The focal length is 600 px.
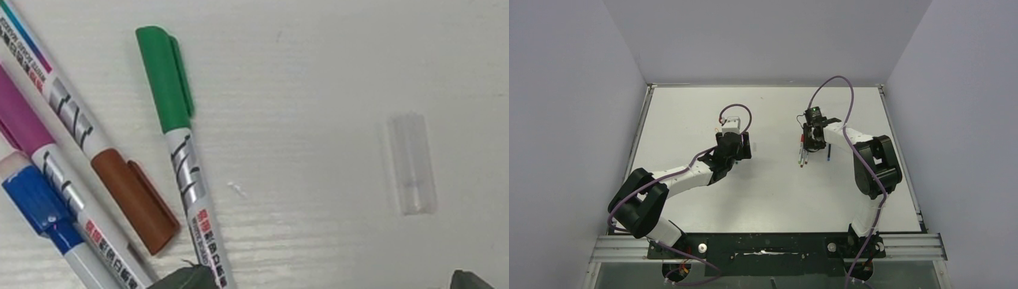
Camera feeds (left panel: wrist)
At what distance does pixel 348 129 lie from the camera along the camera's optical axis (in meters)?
0.241

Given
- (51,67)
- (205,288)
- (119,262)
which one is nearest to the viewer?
(205,288)

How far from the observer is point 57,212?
0.725 feet

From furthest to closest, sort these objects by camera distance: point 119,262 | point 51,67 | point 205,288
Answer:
1. point 51,67
2. point 119,262
3. point 205,288

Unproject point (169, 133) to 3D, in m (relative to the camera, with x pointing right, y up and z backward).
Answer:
(-0.031, 0.003, -0.231)

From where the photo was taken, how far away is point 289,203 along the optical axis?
233 mm

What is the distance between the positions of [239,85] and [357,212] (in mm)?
69

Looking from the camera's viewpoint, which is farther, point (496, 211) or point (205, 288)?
point (496, 211)

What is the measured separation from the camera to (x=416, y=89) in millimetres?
246

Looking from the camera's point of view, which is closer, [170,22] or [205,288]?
[205,288]

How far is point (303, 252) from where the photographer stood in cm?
22.8

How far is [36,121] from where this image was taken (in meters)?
0.233

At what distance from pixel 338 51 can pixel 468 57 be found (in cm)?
5.6

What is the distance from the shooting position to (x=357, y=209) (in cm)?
23.2

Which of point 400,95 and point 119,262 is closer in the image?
point 119,262

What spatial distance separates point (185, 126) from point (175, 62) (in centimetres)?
2.8

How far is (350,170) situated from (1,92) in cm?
13.1

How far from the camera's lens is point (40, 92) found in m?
0.239

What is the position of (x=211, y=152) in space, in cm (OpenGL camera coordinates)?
(-1.6, -0.4, -23.8)

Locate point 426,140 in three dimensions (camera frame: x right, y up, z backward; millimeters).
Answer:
(71, 2, -240)

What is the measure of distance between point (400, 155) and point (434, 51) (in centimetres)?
4.9

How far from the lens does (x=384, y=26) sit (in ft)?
0.830

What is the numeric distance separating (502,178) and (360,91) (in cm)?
7.0
